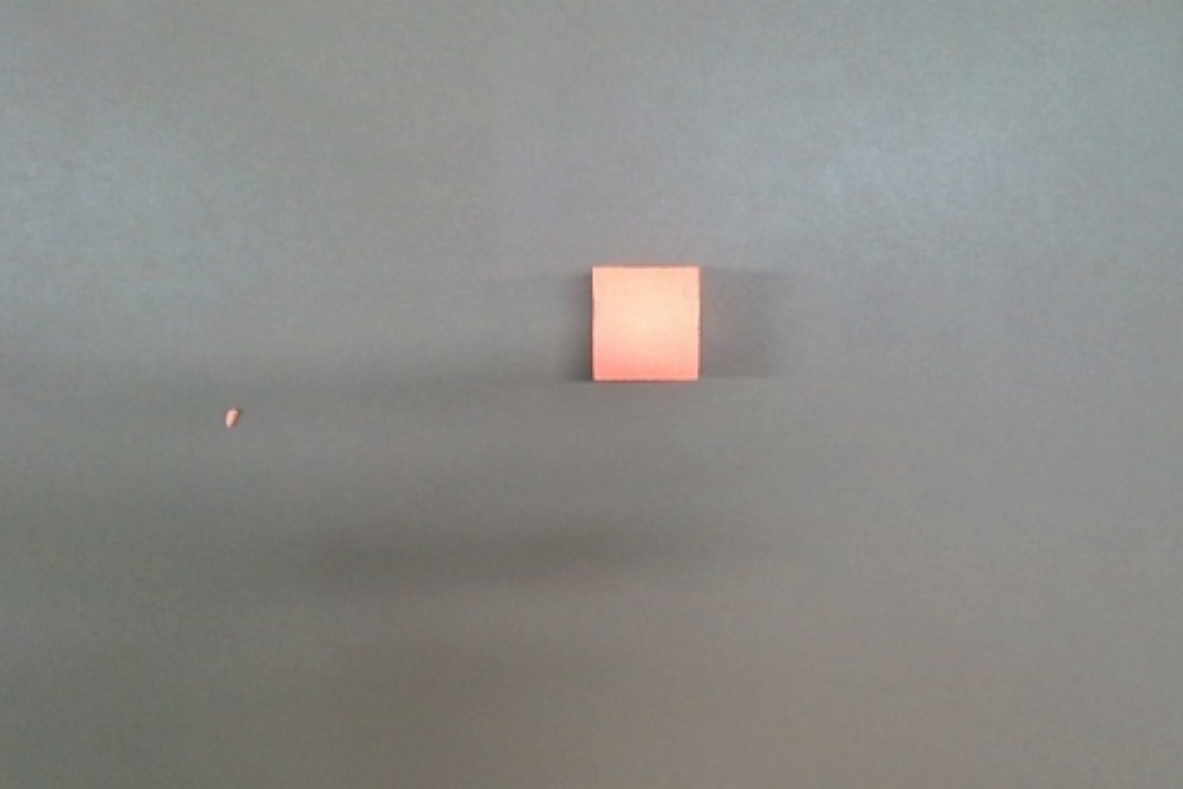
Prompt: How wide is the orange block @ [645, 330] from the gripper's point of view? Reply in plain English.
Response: roughly 5.8 cm

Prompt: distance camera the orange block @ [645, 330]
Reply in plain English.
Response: It's roughly 50.3 cm from the lens.

